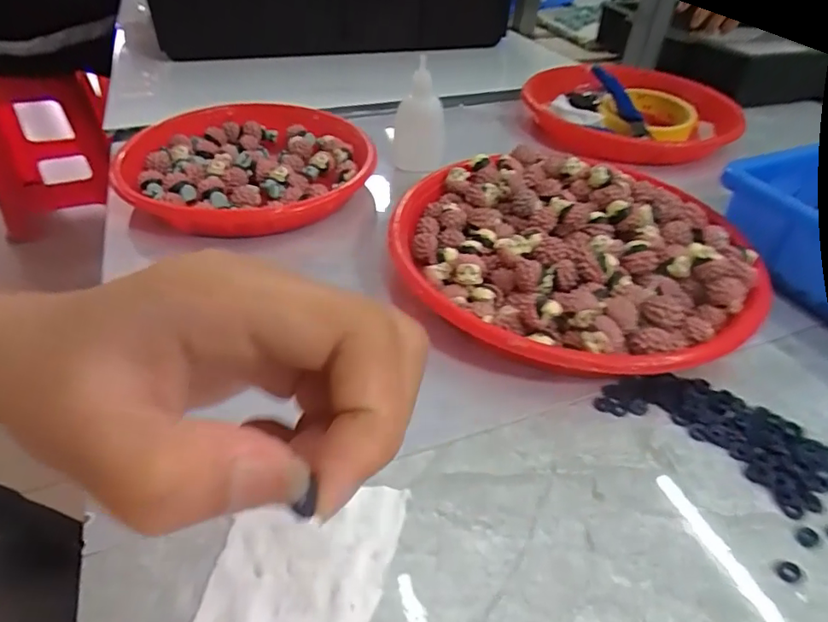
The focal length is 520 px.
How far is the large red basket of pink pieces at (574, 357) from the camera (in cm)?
34.7
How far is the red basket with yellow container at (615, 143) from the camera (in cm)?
54.6
